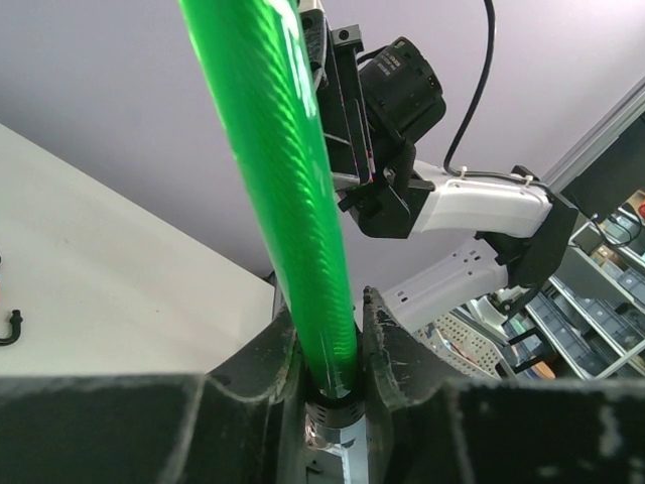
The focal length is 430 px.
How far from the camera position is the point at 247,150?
0.216 ft

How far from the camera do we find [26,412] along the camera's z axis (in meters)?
0.03

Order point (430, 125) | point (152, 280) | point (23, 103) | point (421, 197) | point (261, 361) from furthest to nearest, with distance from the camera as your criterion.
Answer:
point (23, 103)
point (152, 280)
point (421, 197)
point (430, 125)
point (261, 361)

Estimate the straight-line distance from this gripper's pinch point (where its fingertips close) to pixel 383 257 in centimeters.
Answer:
72.2

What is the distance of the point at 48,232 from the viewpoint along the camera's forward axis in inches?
21.59

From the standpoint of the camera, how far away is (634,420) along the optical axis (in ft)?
0.10

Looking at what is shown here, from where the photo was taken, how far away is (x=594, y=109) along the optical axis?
753mm

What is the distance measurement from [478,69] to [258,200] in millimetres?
751

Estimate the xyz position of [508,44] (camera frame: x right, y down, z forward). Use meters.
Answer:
(0.305, -0.323, 0.692)

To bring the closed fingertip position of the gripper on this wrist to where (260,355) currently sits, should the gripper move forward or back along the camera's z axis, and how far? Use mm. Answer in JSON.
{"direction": "back", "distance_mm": 61}

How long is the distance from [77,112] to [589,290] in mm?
1130

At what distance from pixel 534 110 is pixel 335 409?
79.2 cm

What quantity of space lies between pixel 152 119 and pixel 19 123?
20.2cm

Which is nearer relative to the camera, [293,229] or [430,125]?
[293,229]

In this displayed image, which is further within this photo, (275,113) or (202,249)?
(202,249)

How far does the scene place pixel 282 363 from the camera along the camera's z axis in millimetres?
84

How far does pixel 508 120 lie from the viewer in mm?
752

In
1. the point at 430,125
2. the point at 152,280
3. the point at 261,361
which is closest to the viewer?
the point at 261,361

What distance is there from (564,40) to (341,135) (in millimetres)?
651

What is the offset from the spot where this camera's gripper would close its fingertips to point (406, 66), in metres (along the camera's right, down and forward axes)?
(0.057, -0.149, 0.170)

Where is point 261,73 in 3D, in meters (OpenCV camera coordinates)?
(-0.008, -0.023, 0.059)

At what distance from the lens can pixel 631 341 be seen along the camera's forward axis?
3.45 m

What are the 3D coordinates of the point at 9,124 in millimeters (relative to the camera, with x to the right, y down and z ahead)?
(-490, -184, 698)

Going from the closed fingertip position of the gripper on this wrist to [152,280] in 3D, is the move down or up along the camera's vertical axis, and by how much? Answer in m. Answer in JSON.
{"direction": "down", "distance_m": 0.035}

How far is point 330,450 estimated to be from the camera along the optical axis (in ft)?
1.84

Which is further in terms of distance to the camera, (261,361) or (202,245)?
(202,245)

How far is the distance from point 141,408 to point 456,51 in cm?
77.4
